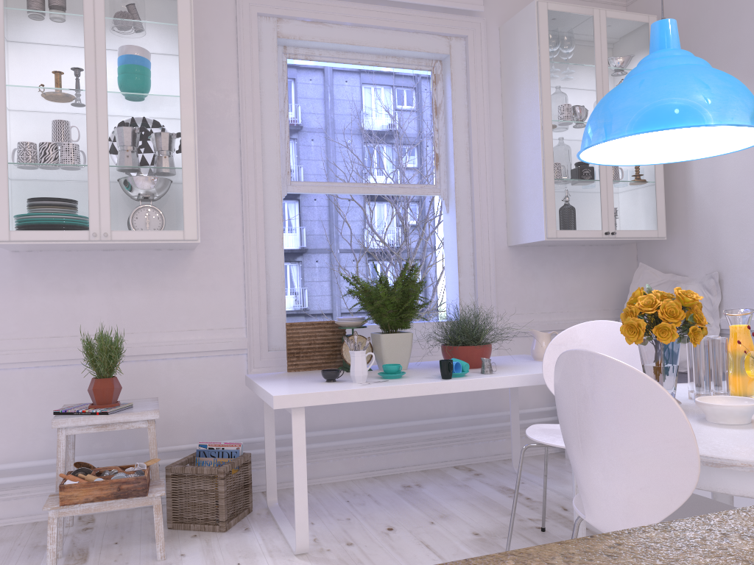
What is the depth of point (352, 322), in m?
3.110
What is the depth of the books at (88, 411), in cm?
270.2
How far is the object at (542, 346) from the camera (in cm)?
325.9
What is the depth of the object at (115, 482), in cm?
249.5
